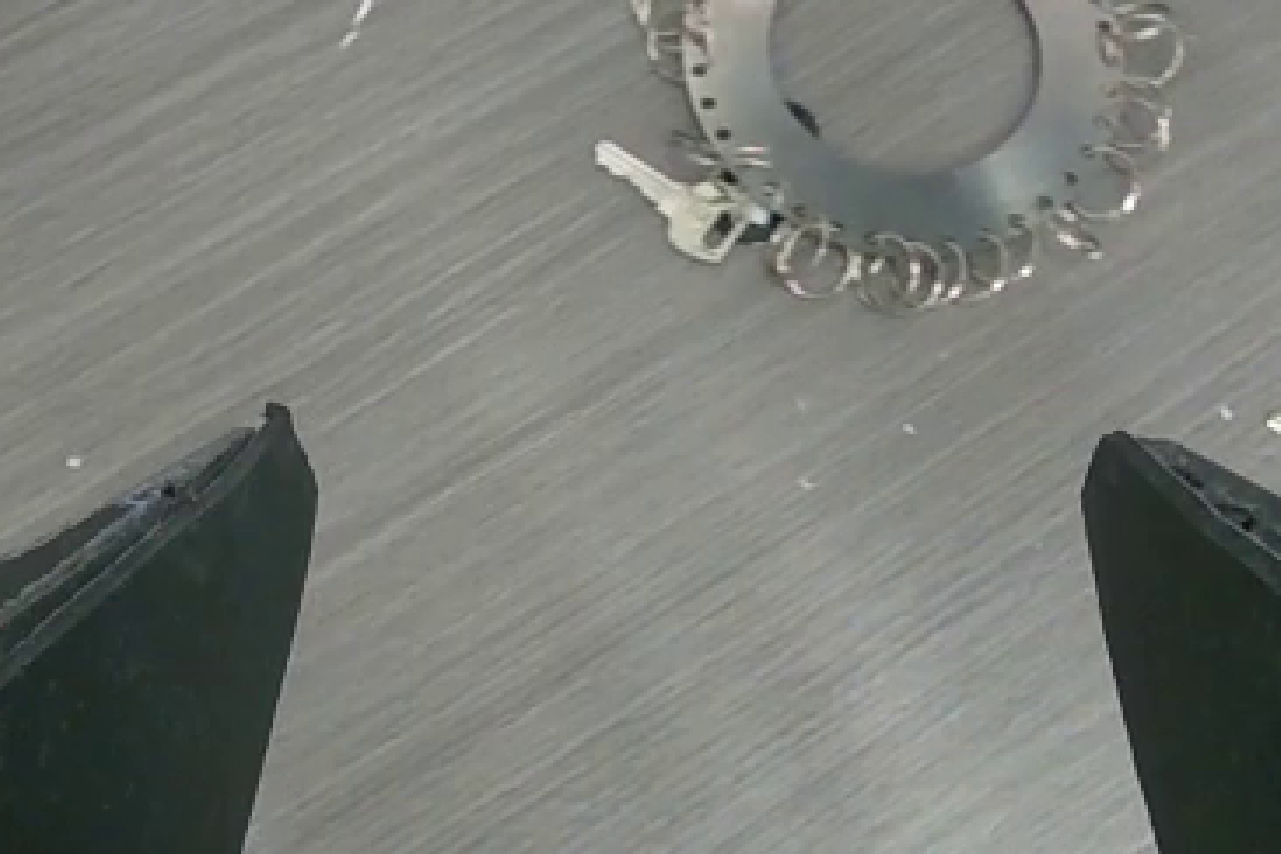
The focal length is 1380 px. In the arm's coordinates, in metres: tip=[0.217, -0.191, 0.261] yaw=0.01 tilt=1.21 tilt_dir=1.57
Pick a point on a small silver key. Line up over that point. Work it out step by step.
Small silver key: at (708, 215)
Where the gripper would land: (690, 654)
Error right in the picture ≈ 0.004 m
Error up in the picture ≈ 0.128 m
Picture right, in the arm's axes = (cos(yaw), sin(yaw)) = (cos(0.01), sin(0.01)) = (1.000, 0.010)
Picture up, in the arm's axes = (-sin(yaw), cos(yaw)) = (-0.010, 1.000)
Move = error right * picture right + error up * picture up = 0.004 * (1.000, 0.010) + 0.128 * (-0.010, 1.000) = (0.003, 0.128) m
Target = tip + move = (0.217, -0.191) + (0.003, 0.128) = (0.220, -0.063) m
Distance to move = sqrt(0.003^2 + 0.128^2) = 0.128 m
Already lined up (within 0.02 m)? 0.128 >= 0.02, so no
